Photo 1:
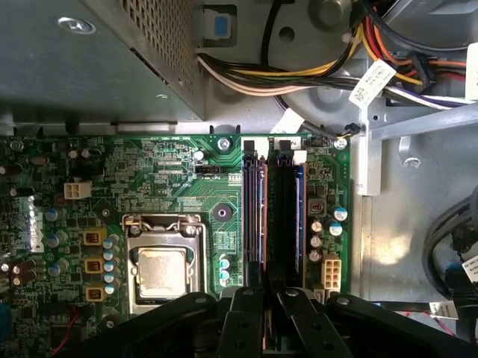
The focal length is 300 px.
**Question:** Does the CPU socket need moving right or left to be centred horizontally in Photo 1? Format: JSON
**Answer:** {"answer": "right"}

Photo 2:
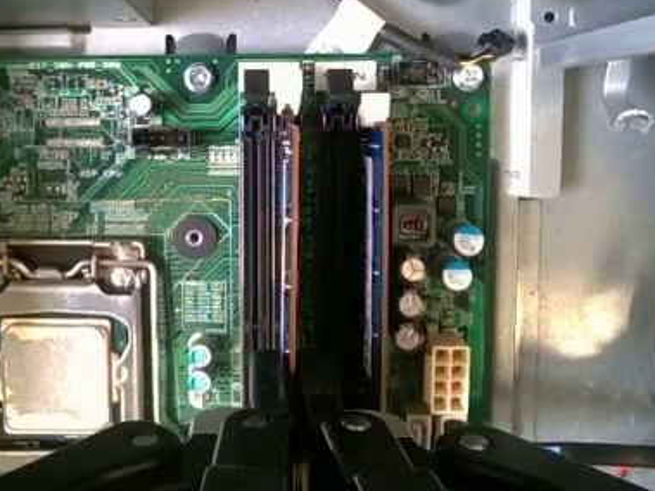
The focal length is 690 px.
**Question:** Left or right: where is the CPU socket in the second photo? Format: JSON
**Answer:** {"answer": "left"}

